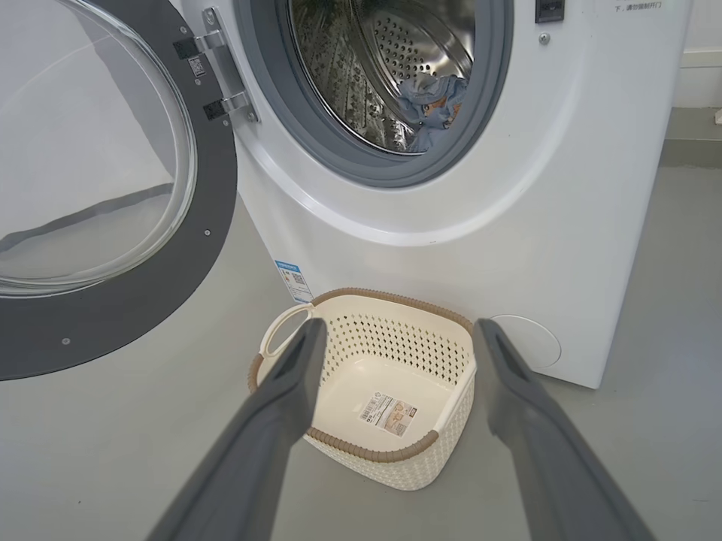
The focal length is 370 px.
> Estimate the camera's range to the white washing machine at x=583, y=187.
Options: 8.0 in | 12.2 in
12.2 in
> Could you check if the surface at x=214, y=335 is closer to the camera than 14 in?
Options: No | Yes
No
> Would you say the surface at x=662, y=400 lies more than 10 in from where the camera is?
Options: No | Yes
Yes
> Tell me which of the surface at x=596, y=143 and the surface at x=1, y=134 sits nearer to the lens.
Options: the surface at x=596, y=143 | the surface at x=1, y=134
the surface at x=596, y=143
> Give the depth of the surface at x=561, y=108 relative to the camera.
Options: 17.6 in | 26.6 in | 11.6 in
11.6 in
> How distant is the surface at x=214, y=335 from the surface at x=1, y=134?
Options: 9.1 in | 6.2 in | 13.3 in | 19.6 in
19.6 in
> The surface at x=9, y=159 — depth?
Options: 7.3 in | 14.3 in
14.3 in
> does the camera sit more than 26 in from the surface at x=114, y=69
Options: No | Yes
No
